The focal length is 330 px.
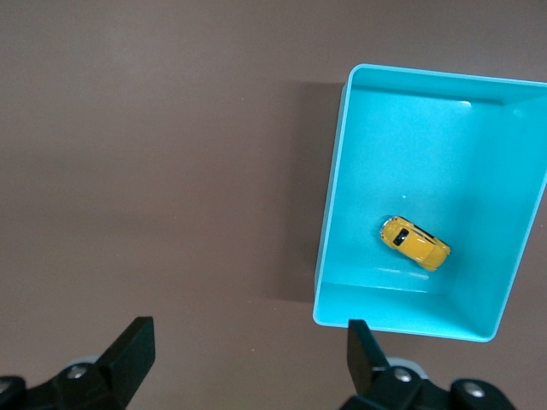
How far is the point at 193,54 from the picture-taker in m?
0.45

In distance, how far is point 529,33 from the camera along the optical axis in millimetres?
426

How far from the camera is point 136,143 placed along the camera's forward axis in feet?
1.57

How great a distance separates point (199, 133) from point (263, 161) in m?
0.10

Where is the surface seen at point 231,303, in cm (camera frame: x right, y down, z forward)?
(-7.3, 16.0, 54.2)

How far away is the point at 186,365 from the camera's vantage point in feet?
1.89

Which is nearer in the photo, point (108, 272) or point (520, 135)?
point (520, 135)

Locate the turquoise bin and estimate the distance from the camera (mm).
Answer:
[428,145], 467 mm

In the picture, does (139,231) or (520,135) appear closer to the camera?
(520,135)

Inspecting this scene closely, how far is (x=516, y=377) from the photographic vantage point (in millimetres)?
560

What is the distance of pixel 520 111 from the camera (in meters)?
0.42

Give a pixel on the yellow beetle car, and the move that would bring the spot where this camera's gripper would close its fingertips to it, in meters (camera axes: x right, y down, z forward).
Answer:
(414, 243), offset (0.209, -0.007, 0.307)

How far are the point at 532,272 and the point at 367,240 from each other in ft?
0.86

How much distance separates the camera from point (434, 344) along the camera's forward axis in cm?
55.0

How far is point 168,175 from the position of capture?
1.607ft

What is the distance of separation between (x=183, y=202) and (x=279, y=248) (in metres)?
0.16

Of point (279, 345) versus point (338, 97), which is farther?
point (279, 345)

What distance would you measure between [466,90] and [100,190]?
1.718ft

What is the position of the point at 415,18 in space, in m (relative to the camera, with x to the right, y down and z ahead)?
(0.182, -0.245, 0.426)
